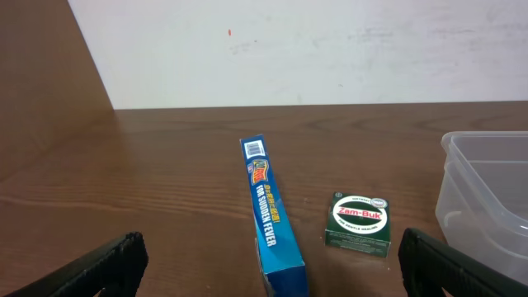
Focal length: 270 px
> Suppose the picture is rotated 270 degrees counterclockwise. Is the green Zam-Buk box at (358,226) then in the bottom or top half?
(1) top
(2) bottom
(2)
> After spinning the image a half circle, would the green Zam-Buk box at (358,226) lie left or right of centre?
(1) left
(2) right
(1)
